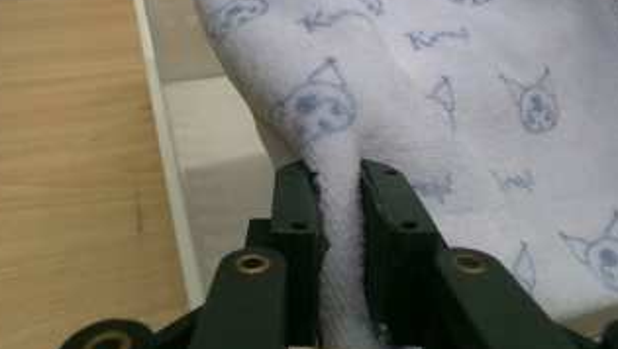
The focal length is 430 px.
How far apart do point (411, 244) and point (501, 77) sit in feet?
0.397

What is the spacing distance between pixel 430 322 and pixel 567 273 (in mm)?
86

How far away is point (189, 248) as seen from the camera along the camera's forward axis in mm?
151

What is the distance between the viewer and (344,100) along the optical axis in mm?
112

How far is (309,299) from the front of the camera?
0.260ft

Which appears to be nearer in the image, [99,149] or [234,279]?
[234,279]

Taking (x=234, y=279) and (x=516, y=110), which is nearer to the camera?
(x=234, y=279)

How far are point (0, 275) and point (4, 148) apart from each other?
95 millimetres

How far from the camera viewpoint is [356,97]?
0.379 ft

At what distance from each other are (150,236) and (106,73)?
0.158m

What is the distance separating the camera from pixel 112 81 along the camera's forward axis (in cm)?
32.2

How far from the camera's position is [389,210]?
3.27 inches

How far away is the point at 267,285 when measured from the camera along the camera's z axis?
64 millimetres

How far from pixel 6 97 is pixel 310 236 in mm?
317

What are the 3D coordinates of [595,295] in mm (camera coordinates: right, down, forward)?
(90, 38, 137)

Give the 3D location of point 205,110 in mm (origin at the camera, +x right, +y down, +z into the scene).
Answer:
(-77, -47, 312)

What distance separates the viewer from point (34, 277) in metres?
0.216

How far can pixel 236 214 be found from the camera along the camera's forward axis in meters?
0.259

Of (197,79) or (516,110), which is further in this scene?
(197,79)

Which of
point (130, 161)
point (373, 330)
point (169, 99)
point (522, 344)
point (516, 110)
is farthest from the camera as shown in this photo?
point (169, 99)

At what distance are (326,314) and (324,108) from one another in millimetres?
49

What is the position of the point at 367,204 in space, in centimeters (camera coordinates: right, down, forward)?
(1.3, 0.7, 9.4)

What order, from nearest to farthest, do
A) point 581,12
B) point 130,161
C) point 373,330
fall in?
1. point 373,330
2. point 581,12
3. point 130,161
